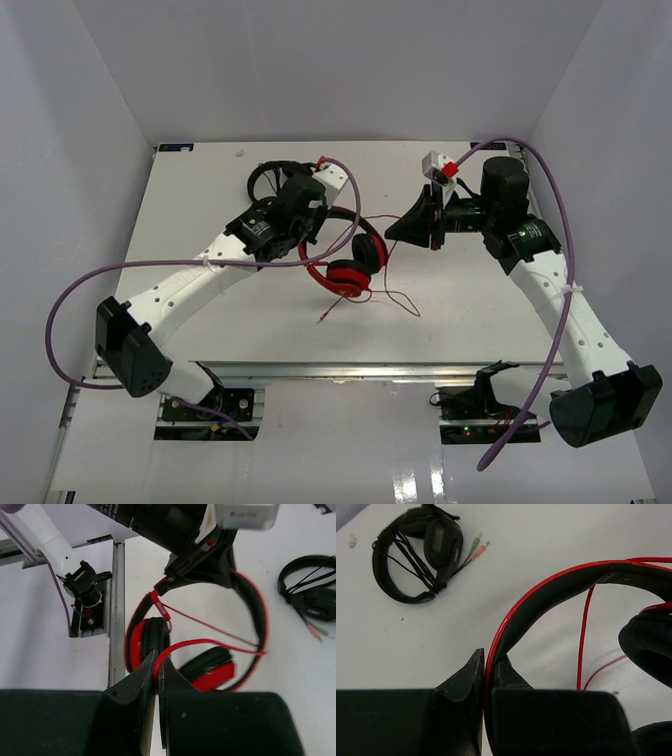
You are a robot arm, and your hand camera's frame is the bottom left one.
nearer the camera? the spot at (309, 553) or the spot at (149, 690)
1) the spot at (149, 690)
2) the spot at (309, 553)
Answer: 1)
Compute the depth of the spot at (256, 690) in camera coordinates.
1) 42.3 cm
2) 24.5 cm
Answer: 1)
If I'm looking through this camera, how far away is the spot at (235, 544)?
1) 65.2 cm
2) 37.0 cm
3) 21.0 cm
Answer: 1)
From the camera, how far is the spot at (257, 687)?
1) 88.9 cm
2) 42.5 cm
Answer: 2)
